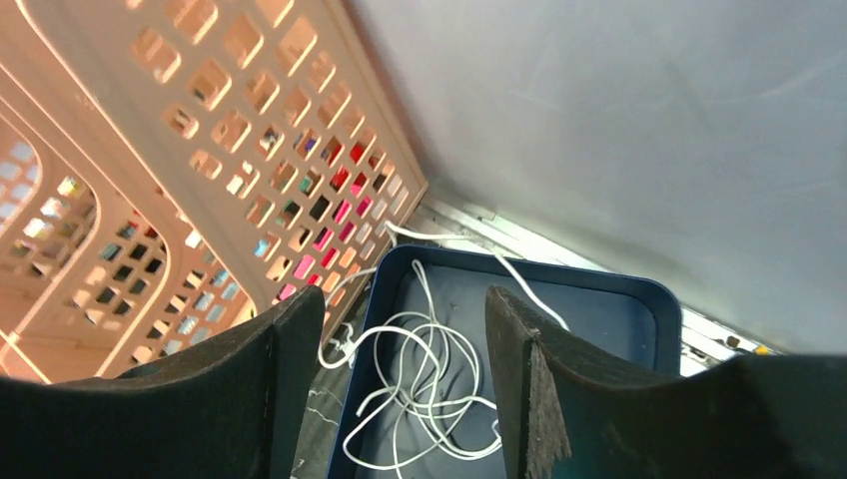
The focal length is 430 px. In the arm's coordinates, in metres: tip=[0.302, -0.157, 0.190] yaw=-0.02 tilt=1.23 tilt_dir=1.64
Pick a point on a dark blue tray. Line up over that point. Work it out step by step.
Dark blue tray: pixel (618, 309)
Going straight down, the gripper lands at: (469, 348)
Offset right in the image ≈ 0.104 m
Offset up in the image ≈ 0.023 m
Image right, in the arm's axes = (cos(yaw), sin(yaw)) = (cos(-0.02), sin(-0.02)) = (1.000, -0.020)
Image up, in the arm's axes = (-sin(yaw), cos(yaw)) = (0.020, 1.000)
Move = offset right × image right + offset up × image up = 0.104 × (1.000, -0.020) + 0.023 × (0.020, 1.000) = (0.104, 0.021) m
Target = tip + move = (0.302, -0.157) + (0.104, 0.021) = (0.406, -0.136) m
Length of the move = √(0.104² + 0.021²) = 0.106 m
Lined up before moving (within 0.02 m)? 0.106 ≥ 0.02, so no
